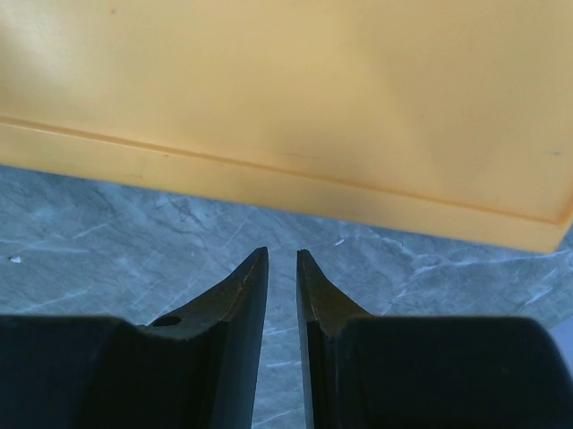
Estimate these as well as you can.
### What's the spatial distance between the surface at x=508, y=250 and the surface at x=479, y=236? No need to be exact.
Around 0.21 m.

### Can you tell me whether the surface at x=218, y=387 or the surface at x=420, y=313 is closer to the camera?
The surface at x=218, y=387.

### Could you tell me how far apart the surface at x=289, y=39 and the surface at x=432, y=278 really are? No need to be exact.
Around 0.29 m.

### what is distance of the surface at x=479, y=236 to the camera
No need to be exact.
Around 0.16 m.

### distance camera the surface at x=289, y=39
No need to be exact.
Around 0.12 m.

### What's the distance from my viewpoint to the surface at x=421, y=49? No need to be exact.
Around 0.13 m.

